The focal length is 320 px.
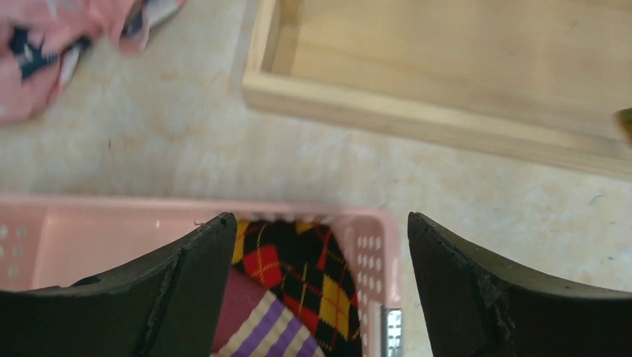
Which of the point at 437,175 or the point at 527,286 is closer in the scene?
the point at 527,286

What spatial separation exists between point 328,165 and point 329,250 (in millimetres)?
78

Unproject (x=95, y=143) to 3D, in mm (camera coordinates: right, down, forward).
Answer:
(-203, -31, 286)

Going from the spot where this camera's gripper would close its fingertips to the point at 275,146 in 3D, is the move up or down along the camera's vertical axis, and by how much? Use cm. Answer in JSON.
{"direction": "up", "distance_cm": 4.9}

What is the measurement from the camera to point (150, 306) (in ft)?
0.246

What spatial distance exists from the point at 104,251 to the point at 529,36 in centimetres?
46.9

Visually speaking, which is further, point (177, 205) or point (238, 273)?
point (238, 273)

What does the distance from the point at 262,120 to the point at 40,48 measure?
19.0 cm

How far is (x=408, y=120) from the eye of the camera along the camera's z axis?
27.1 centimetres

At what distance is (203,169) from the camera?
29.1 cm

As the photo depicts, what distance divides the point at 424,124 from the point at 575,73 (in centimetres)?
21.1

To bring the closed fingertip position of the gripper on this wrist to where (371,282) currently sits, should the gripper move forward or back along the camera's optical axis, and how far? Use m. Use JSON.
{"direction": "forward", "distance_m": 0.087}

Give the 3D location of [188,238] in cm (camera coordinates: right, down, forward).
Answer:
(-4.5, 2.1, 11.0)

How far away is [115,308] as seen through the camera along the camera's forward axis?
0.205 ft

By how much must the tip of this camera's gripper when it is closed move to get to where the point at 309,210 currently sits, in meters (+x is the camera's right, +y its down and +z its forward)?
(-0.008, 0.002, 0.064)

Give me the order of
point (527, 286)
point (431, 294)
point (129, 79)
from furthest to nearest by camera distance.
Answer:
point (129, 79) → point (431, 294) → point (527, 286)

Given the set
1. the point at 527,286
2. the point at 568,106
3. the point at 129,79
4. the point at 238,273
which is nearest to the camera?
the point at 527,286

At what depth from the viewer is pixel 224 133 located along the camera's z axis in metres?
0.299

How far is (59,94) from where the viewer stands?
28.9cm

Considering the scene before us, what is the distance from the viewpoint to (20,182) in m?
0.274

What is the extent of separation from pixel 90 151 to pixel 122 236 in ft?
0.271

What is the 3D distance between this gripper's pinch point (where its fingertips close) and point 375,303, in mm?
108

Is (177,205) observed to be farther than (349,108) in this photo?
No

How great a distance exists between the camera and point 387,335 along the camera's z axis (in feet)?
0.666

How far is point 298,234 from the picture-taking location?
10.44 inches

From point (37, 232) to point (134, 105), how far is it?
131 millimetres

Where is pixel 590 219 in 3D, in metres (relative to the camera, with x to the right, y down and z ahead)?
(0.270, 0.041, 0.319)
